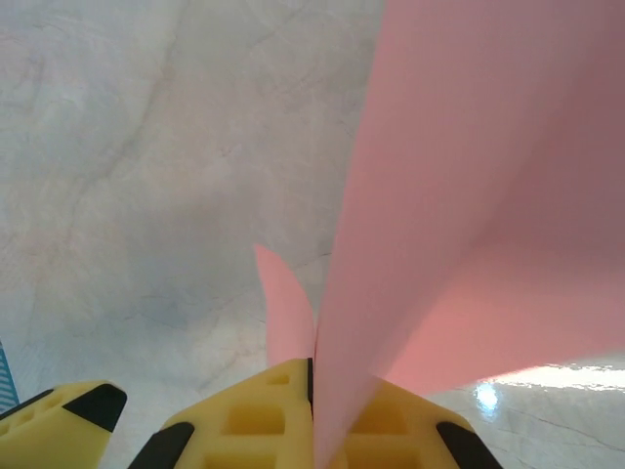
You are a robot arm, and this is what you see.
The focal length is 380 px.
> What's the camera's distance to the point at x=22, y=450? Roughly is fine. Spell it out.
Eighteen centimetres
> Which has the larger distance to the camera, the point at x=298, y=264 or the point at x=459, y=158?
The point at x=298, y=264
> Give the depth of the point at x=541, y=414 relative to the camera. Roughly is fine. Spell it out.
Sixteen centimetres
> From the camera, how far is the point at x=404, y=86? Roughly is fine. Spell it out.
Seventeen centimetres
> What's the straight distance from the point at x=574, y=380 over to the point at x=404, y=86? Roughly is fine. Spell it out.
Fourteen centimetres
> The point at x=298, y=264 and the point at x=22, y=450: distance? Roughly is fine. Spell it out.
Sixteen centimetres
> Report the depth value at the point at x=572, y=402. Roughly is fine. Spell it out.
Sixteen centimetres
